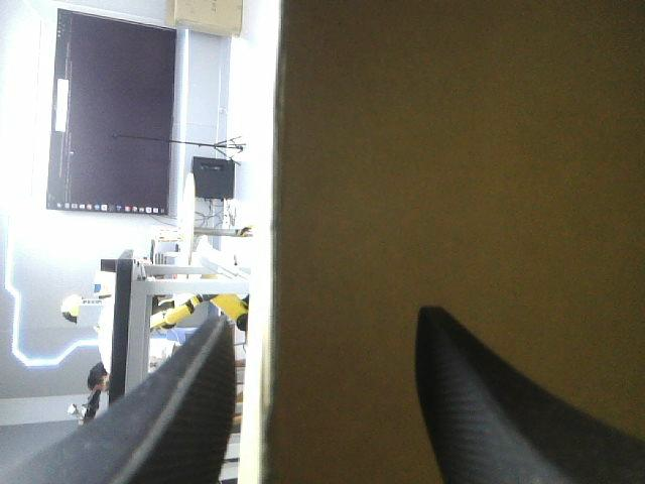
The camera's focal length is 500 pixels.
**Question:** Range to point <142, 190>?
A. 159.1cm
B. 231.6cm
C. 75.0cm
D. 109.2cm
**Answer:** B

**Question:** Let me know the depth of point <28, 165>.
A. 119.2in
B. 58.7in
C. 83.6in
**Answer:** C

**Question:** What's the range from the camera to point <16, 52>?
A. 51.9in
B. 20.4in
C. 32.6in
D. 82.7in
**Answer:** D

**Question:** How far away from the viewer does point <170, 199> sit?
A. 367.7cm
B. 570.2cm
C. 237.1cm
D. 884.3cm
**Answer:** C

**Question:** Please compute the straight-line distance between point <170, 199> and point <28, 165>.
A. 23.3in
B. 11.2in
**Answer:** A

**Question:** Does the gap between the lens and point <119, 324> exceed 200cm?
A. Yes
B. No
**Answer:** B

